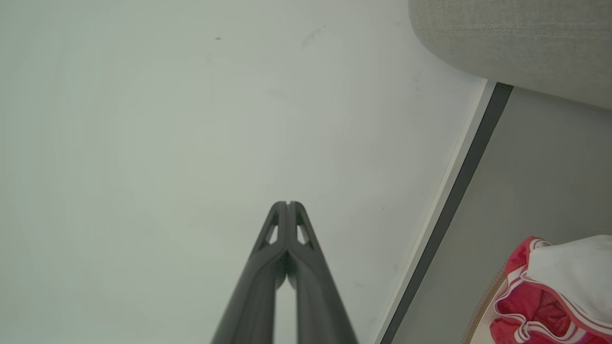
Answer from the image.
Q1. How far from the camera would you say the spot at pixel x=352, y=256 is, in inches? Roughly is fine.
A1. around 28 in

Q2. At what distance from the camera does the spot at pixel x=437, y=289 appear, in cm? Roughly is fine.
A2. around 74 cm

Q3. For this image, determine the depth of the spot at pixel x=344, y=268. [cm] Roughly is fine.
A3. around 73 cm

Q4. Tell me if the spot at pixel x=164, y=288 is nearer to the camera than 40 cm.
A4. no

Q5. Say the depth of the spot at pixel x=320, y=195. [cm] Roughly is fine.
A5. around 63 cm

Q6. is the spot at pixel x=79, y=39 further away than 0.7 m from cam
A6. no

